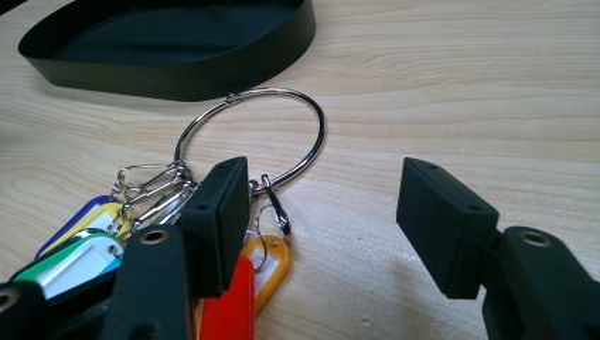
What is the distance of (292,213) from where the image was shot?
0.143 meters

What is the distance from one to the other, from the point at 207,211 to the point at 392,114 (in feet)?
0.429

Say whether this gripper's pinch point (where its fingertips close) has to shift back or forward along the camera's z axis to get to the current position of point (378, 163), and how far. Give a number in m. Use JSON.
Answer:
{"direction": "forward", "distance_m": 0.039}

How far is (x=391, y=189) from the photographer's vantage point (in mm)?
140

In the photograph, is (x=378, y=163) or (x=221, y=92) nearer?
(x=378, y=163)

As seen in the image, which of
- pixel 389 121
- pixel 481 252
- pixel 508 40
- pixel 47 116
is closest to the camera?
pixel 481 252

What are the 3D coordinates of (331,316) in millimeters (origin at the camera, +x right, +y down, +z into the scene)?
(12, 54, 112)

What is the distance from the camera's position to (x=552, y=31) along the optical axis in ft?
0.613

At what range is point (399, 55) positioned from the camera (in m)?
0.202

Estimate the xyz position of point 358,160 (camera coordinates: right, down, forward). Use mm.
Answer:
(30, -4, 155)

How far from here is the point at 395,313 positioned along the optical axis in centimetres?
10.8

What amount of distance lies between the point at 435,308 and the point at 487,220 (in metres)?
0.057

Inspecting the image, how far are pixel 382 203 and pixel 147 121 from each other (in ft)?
0.558

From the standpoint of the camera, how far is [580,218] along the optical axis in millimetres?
116

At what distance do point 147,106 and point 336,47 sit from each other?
0.476 ft

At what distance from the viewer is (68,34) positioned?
34.0 cm

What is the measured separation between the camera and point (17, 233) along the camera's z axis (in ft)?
0.562

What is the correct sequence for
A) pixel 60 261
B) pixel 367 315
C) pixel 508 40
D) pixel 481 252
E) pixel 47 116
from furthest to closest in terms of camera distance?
pixel 47 116, pixel 508 40, pixel 60 261, pixel 367 315, pixel 481 252

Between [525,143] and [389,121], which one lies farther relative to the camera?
[389,121]

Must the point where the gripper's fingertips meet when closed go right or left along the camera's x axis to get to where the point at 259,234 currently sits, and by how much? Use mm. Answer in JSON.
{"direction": "left", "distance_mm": 25}

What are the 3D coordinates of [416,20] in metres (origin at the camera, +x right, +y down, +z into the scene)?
(0.087, -0.110, 0.226)

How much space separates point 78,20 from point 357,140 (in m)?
0.368

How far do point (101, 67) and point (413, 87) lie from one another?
0.717 feet

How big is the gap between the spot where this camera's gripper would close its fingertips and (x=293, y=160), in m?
0.054

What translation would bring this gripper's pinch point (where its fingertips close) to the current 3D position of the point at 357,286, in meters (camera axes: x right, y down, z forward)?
(0.013, 0.038, 0.004)

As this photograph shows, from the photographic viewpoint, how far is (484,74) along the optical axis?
0.176m
